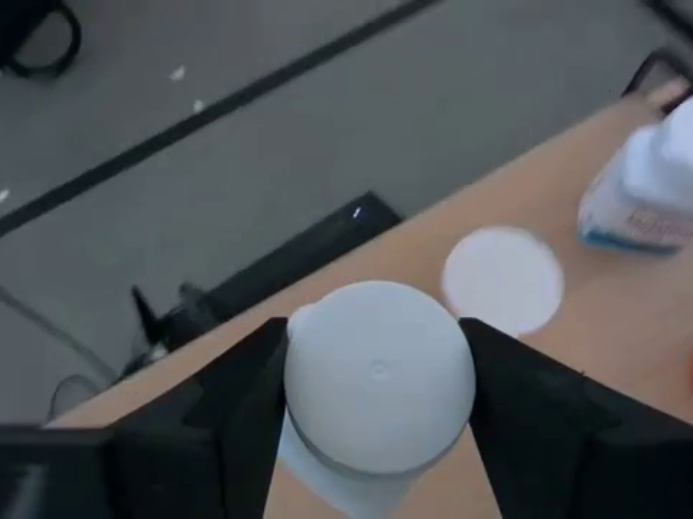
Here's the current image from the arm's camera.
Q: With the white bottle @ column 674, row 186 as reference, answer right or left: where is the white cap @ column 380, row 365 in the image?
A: left
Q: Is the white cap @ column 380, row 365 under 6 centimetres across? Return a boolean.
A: True
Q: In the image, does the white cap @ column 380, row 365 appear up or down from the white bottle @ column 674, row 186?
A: down
